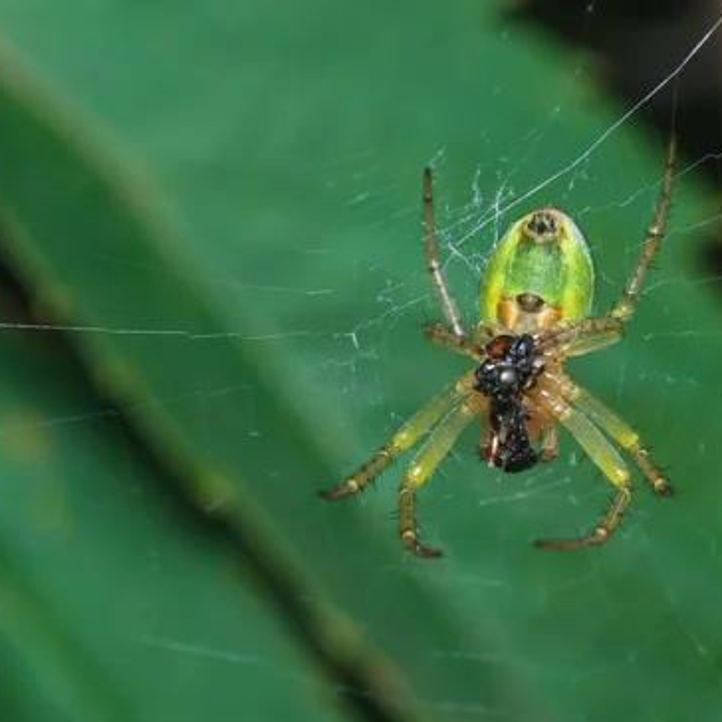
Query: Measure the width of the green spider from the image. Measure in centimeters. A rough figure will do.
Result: 1
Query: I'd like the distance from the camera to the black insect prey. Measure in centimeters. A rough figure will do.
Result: 6
